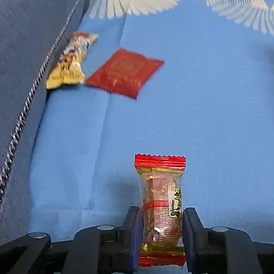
Query: Give the depth of pixel (x=211, y=160) relative to the camera. No need to be exact.
Result: That's 26 cm.
Query: Give the depth of pixel (x=65, y=156) relative to the camera. No need to be exact.
Result: That's 25 cm.
Query: Give the depth of the yellow snack bar seen at (x=72, y=61) relative to the camera. No need to be exact.
Result: That's 32 cm.
Query: Give the depth of the blue sofa cover seen at (x=214, y=120) relative to the camera. No need to be exact.
Result: That's 29 cm.
Query: Give the depth of the red flat packet seen at (x=127, y=72) relative to the camera. No need to be exact.
Result: That's 32 cm.
Query: Give the depth of pixel (x=79, y=207) relative to the camera. No need to be exact.
Result: That's 22 cm.
Query: When you look at this picture and think about how far things are from the camera, which would you say is nearer, pixel (x=261, y=213) or pixel (x=202, y=233)?
Result: Should be pixel (x=202, y=233).
